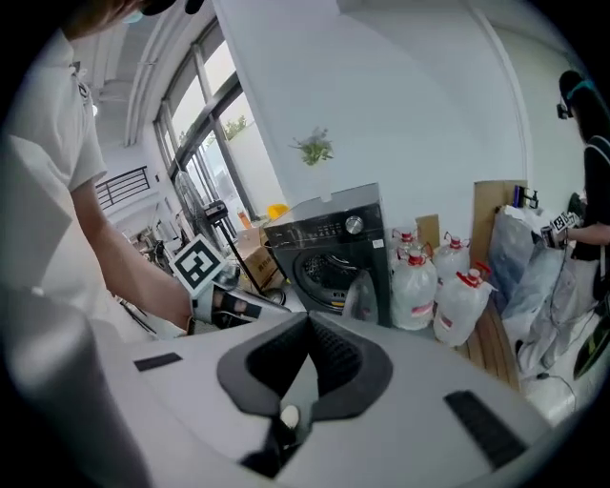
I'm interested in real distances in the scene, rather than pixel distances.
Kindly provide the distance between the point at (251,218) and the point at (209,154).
roughly 1.45 meters
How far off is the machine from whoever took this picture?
roughly 0.61 meters
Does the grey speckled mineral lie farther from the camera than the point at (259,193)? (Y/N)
I can't answer that: there isn't a grey speckled mineral in the photo.
